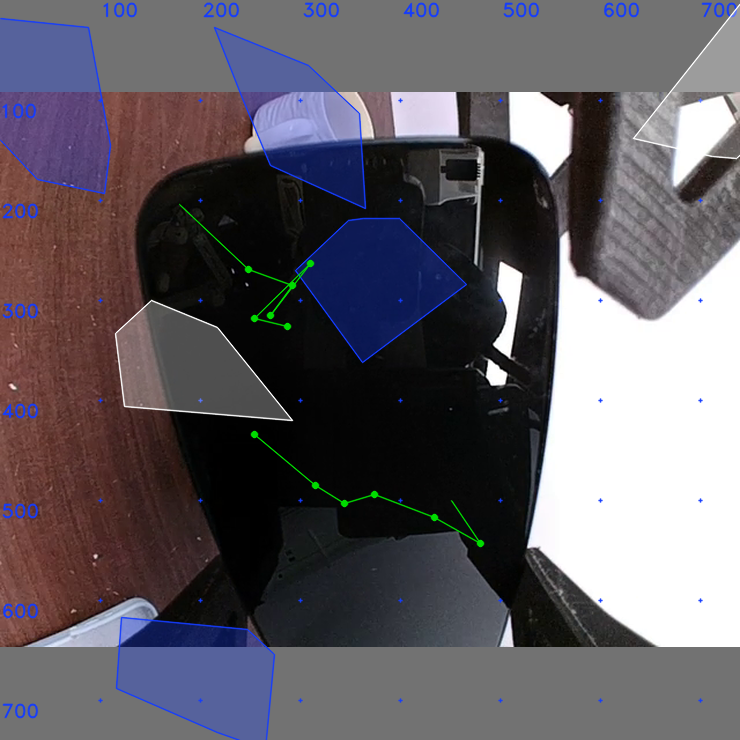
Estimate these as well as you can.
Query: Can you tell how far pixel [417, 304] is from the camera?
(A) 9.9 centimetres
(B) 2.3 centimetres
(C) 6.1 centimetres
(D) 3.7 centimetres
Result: (C) 6.1 centimetres
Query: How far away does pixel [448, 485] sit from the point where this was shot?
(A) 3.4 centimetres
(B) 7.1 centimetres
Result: (B) 7.1 centimetres
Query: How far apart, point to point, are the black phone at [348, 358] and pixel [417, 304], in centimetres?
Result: 1.4 centimetres
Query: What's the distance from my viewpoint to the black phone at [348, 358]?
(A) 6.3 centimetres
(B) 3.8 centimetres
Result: (A) 6.3 centimetres
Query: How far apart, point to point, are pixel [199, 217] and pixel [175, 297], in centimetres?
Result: 1.4 centimetres
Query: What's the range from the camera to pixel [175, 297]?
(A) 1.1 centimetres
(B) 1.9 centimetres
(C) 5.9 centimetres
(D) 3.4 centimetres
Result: (C) 5.9 centimetres
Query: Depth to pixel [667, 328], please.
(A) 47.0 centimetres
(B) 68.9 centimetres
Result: (A) 47.0 centimetres
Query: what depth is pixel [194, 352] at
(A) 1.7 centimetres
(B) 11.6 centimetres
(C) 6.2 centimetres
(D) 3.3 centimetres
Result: (C) 6.2 centimetres
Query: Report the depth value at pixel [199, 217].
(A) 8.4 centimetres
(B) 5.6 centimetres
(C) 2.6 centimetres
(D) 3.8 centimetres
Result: (B) 5.6 centimetres
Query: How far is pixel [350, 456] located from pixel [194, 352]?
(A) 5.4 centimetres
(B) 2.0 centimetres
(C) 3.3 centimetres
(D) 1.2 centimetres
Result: (C) 3.3 centimetres
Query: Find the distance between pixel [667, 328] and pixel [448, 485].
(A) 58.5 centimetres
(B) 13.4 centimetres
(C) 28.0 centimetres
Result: (A) 58.5 centimetres
